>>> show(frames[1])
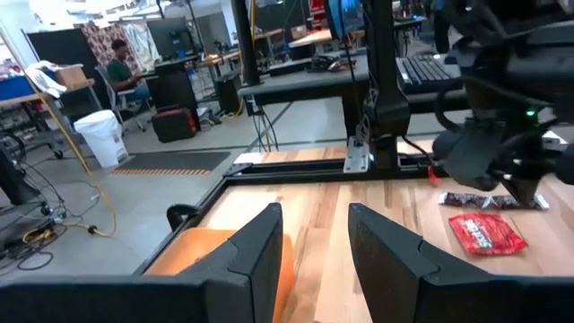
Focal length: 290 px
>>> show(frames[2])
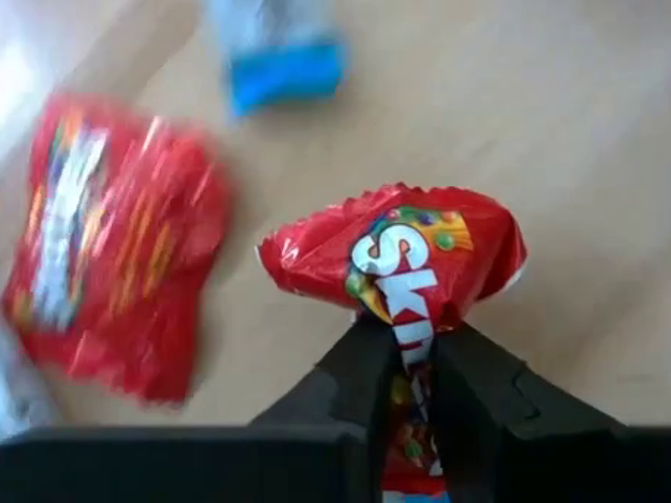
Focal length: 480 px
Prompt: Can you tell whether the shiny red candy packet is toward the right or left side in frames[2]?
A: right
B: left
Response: B

